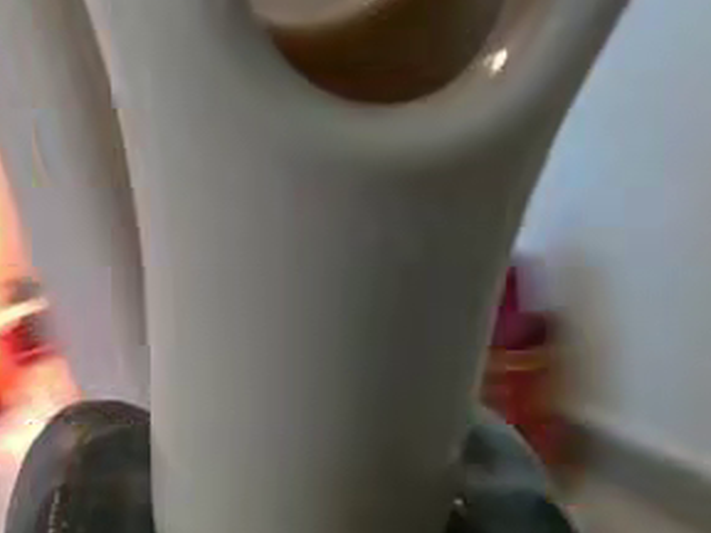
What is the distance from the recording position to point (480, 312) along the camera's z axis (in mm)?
62

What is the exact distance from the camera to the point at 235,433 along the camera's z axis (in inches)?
2.30

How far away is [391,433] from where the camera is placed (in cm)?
6.0

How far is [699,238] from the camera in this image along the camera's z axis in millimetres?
1005

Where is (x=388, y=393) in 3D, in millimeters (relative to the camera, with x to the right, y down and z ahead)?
(2, 7, 59)

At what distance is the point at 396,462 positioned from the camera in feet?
0.198

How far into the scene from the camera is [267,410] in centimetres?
5.8

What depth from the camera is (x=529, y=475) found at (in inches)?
3.29

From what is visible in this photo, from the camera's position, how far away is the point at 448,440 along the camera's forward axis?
6.3cm

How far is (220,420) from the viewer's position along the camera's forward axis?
0.192 ft
